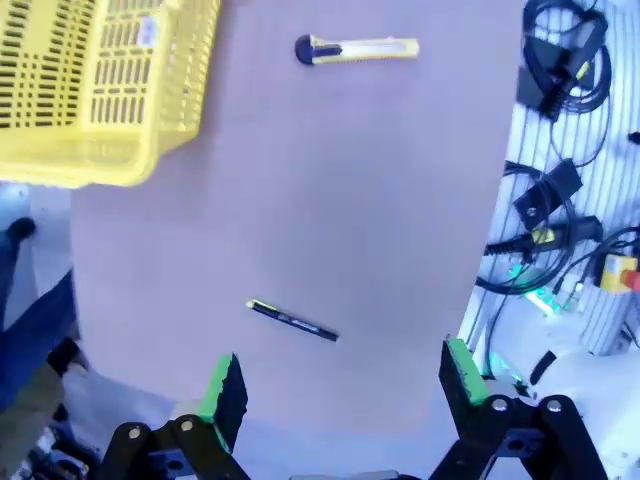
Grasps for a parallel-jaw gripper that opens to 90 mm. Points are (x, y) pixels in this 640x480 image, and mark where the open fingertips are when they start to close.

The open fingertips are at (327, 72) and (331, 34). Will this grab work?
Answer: Yes

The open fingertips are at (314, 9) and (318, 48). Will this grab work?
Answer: No

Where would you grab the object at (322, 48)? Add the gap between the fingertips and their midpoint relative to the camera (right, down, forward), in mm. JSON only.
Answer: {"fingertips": [[356, 69], [357, 31]], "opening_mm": 49, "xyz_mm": [45, -227, 384]}

